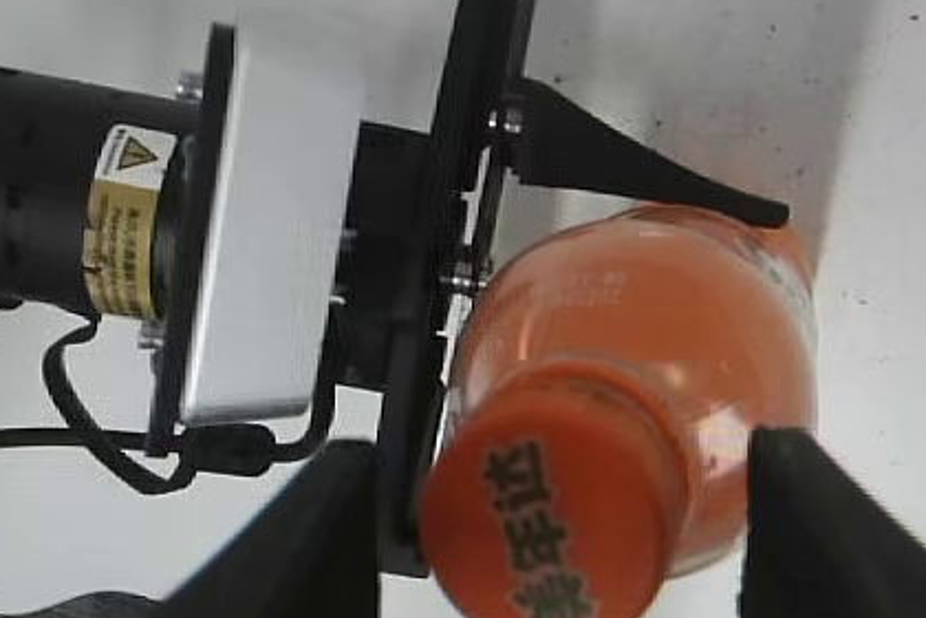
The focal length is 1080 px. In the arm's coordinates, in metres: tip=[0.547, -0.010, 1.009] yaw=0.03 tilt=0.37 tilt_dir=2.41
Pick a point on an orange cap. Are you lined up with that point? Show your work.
Orange cap: pixel (556, 491)
Spot straight below the gripper: (563, 511)
Error right in the image: about 0.000 m
Error up in the image: about 0.004 m
Image right, in the arm's axes = (cos(yaw), sin(yaw)) = (cos(0.03), sin(0.03)) = (1.000, 0.030)
Image up, in the arm's axes = (-sin(yaw), cos(yaw)) = (-0.030, 1.000)
Move = error right * image right + error up * image up = 0.000 * (1.000, 0.030) + 0.004 * (-0.030, 1.000) = (0.000, 0.004) m
New position = tip + move = (0.547, -0.010) + (0.000, 0.004) = (0.547, -0.006) m
Length of the move = sqrt(0.000^2 + 0.004^2) = 0.004 m
Lined up (within 0.02 m)? 0.004 < 0.02, so yes
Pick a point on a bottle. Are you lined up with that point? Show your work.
Bottle: pixel (625, 356)
Spot straight below the gripper: (563, 511)
Error right in the image: about 0.002 m
Error up in the image: about 0.014 m
Image right, in the arm's axes = (cos(yaw), sin(yaw)) = (cos(0.03), sin(0.03)) = (1.000, 0.030)
Image up, in the arm's axes = (-sin(yaw), cos(yaw)) = (-0.030, 1.000)
Move = error right * image right + error up * image up = 0.002 * (1.000, 0.030) + 0.014 * (-0.030, 1.000) = (0.002, 0.014) m
New position = tip + move = (0.547, -0.010) + (0.002, 0.014) = (0.549, 0.004) m
Length of the move = sqrt(0.002^2 + 0.014^2) = 0.014 m
Lined up (within 0.02 m)? 0.014 < 0.02, so yes
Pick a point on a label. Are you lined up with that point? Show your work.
Label: pixel (135, 157)
Spot straight below the gripper: (563, 511)
Error right in the image: about -0.125 m
Error up in the image: about 0.032 m
Image right, in the arm's axes = (cos(yaw), sin(yaw)) = (cos(0.03), sin(0.03)) = (1.000, 0.030)
Image up, in the arm's axes = (-sin(yaw), cos(yaw)) = (-0.030, 1.000)
Move = error right * image right + error up * image up = -0.125 * (1.000, 0.030) + 0.032 * (-0.030, 1.000) = (-0.126, 0.028) m
New position = tip + move = (0.547, -0.010) + (-0.126, 0.028) = (0.421, 0.018) m
Length of the move = sqrt((-0.126)^2 + 0.028^2) = 0.129 m
Lined up (within 0.02 m)? 0.129 >= 0.02, so no
